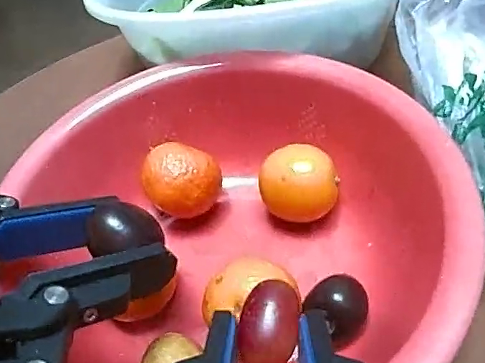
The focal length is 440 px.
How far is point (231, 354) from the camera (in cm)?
10.2
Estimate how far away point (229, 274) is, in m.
0.162
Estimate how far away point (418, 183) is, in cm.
16.2
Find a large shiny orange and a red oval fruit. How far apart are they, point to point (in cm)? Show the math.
Large shiny orange: at (297, 177), depth ≈ 19.0 cm
Red oval fruit: at (269, 316), depth ≈ 12.1 cm
Offset across the image ≈ 4.7 cm
Depth offset = 19.0 - 12.1 = 6.9 cm
Distance = sqrt(offset across the image^2 + depth offset^2) = sqrt(4.7^2 + 6.9^2) = 8.3 cm
